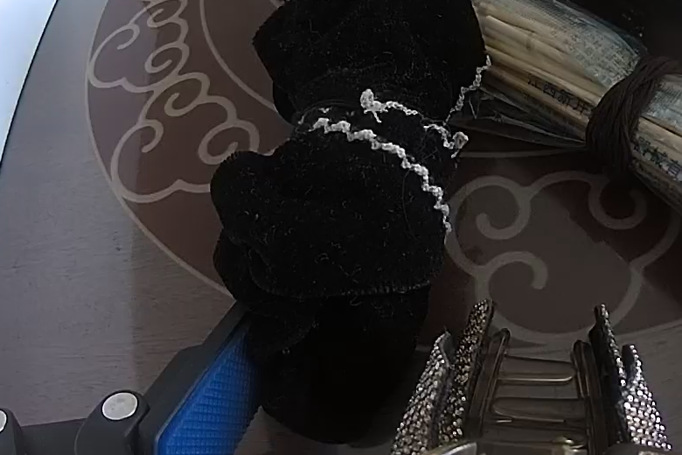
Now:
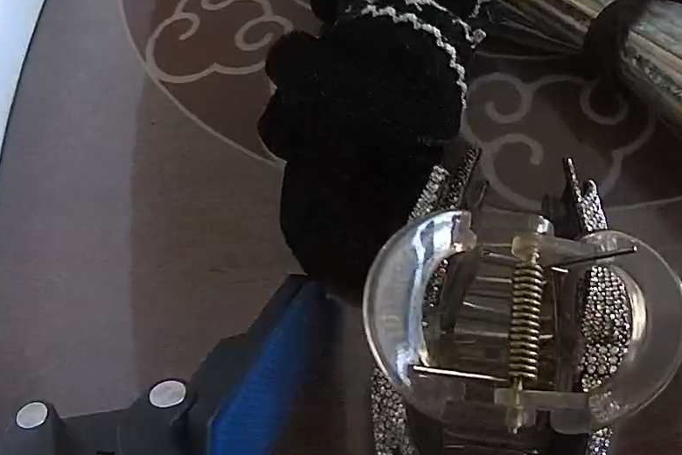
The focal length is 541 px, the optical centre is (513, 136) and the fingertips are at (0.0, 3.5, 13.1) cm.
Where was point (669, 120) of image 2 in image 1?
out of view
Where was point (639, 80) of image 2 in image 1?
[657, 179]
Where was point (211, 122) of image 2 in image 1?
[174, 249]
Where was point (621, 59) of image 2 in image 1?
[632, 154]
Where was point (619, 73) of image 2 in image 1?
[632, 170]
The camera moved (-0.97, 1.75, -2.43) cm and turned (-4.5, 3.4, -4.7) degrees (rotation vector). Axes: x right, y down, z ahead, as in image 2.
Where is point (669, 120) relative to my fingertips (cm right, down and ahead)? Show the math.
In image 1: out of view, so can't triangulate
Depth ≈ 14.3 cm
Right of the camera ≈ 4.3 cm
Down from the camera ≈ -0.4 cm
Offset = (right, down, depth) - fingertips = (4.3, -0.4, 14.3) - (0.0, 3.5, 13.1) = (4.3, -3.9, 1.2) cm
Between the fingers? no
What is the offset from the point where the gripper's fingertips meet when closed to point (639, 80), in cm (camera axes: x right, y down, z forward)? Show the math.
In image 1: (657, 179)
Lens distortion: small
With the camera's turn undone = (657, 179) rotated by (4.5, -3.4, 4.7) degrees = (620, 146)
Shift in y = 146 - 80 = 66 px
Pixels from centre = 146 - 136 = 10 px
Depth = (focal length · move down - pixels from centre · move ahead) / shift = (541 · 1.75 - 10 · (-2.43)) / 66 = (946.75 - (-24.3)) / 66 = 971.05 / 66 = 14.7 cm
Right of the camera = (x - centre x) · depth / focal length = (639 - 513) · 14.7 / 541 = 3.4 cm
Down from the camera = (y - centre y) · depth / focal length = (80 - 136) · 14.7 / 541 = -1.5 cm
Offset = (right, down, depth) - fingertips = (3.4, -1.5, 14.7) - (0.0, 3.5, 13.1) = (3.4, -5.0, 1.6) cm
Between the fingers? no
